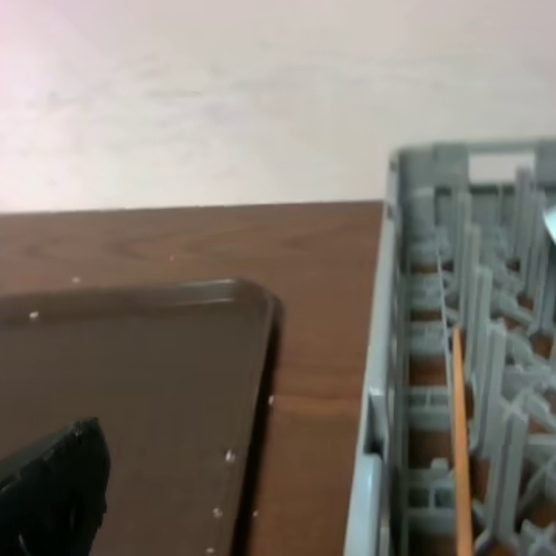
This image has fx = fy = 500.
After a 23 cm push forward along its pointing axis, is the end effector still shy of the wooden chopstick?
a) No
b) Yes
-> a) No
How far forward, along the gripper's axis, is the brown serving tray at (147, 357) from the tips of the jaws?
a) 26 cm
b) 104 cm
c) 52 cm
-> a) 26 cm
Should the hand be moved left or right to match up with the wooden chopstick?
a) right
b) left
-> a) right
Sideways distance, fingertips to the brown serving tray?
a) right 16 cm
b) left 16 cm
-> b) left 16 cm
